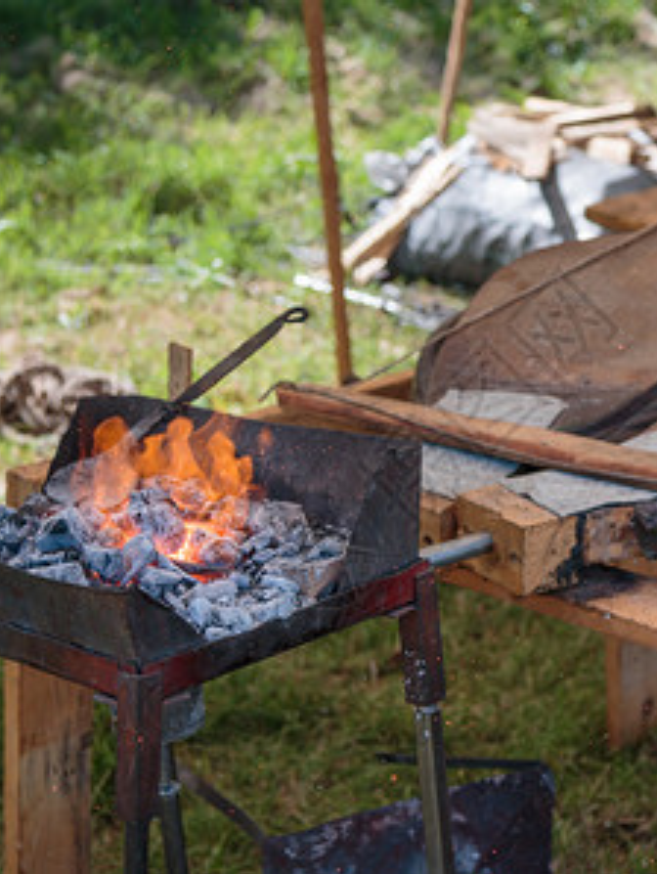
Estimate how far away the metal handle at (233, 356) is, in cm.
214.5
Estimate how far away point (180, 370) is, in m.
2.449
